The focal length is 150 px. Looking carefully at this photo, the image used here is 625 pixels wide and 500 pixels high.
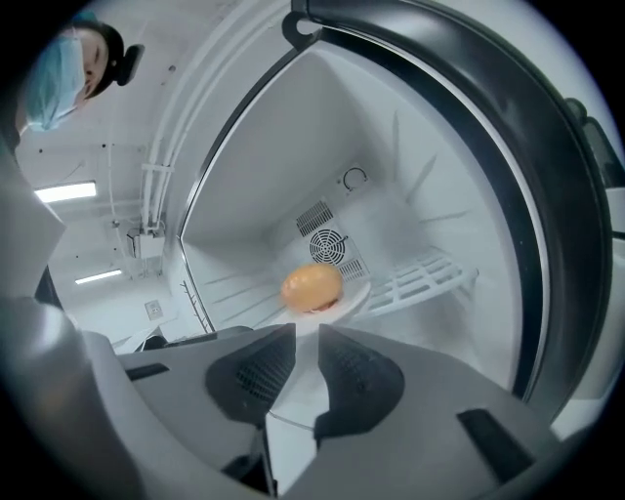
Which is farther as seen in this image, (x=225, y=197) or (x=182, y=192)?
(x=182, y=192)

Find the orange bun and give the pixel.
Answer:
(313, 288)

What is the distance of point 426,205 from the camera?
13.2 cm

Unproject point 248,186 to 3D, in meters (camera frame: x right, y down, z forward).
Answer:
(-0.098, -0.105, 0.219)

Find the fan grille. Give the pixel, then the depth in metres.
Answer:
(330, 246), 0.313 metres

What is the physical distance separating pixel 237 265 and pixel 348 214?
27.1 cm

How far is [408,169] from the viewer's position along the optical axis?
0.121m

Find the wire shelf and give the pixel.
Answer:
[430,273]

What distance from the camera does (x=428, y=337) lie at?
21.8 cm

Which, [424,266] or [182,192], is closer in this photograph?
[424,266]

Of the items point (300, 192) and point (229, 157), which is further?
point (300, 192)

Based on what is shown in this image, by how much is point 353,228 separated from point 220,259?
0.957 ft

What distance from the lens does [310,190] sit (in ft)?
1.027

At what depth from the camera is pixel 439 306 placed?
21.7 cm

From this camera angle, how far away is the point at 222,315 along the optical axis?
0.250 metres

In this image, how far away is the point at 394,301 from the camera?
122 millimetres

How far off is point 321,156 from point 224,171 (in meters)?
0.156

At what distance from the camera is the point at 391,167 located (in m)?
0.172

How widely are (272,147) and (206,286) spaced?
0.882ft

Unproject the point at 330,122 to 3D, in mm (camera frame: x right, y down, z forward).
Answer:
(29, -172, 161)
